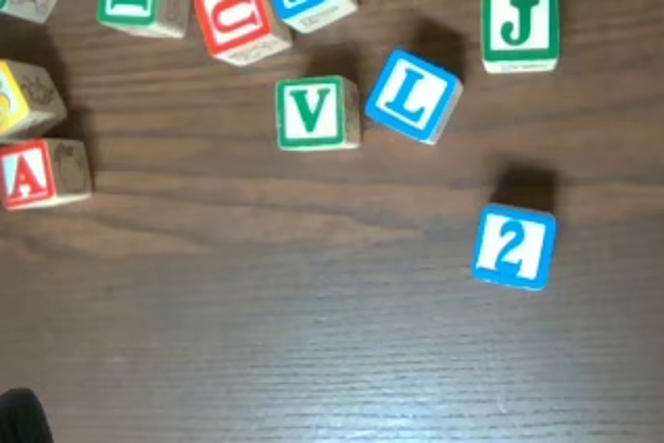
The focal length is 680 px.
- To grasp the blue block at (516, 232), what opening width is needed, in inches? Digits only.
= 1.2
